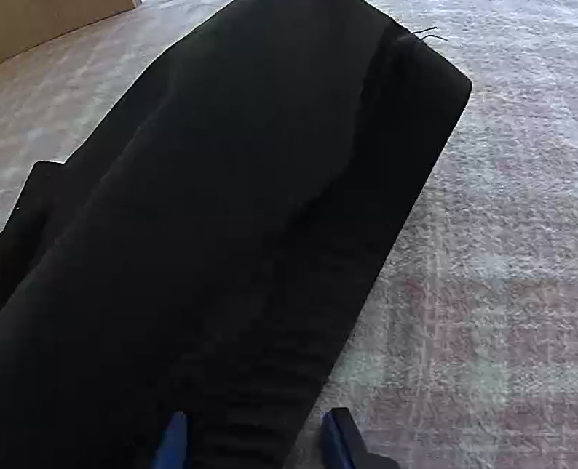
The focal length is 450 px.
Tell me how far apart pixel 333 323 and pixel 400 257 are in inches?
1.71

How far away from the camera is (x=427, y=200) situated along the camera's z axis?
0.179 m

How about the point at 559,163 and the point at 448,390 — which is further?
the point at 559,163

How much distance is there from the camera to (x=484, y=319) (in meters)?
0.143

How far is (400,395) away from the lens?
0.438 feet

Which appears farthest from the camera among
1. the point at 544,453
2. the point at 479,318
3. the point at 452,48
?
the point at 452,48

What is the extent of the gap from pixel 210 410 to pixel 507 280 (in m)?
0.112

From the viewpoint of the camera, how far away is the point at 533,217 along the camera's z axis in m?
0.163

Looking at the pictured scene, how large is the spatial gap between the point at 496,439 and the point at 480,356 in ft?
0.093

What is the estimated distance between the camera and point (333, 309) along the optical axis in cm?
13.8

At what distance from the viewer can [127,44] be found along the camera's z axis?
0.353 meters

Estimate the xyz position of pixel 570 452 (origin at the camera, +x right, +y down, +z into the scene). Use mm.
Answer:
(89, 63, 107)

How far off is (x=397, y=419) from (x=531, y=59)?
0.223 meters

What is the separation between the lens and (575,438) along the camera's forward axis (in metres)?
0.110

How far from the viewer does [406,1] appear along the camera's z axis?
29.5 centimetres

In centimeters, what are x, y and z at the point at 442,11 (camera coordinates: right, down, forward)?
(10.9, -16.0, 27.8)

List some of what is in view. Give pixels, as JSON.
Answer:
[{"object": "black garment", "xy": [193, 226]}]

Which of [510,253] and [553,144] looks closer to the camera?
[510,253]
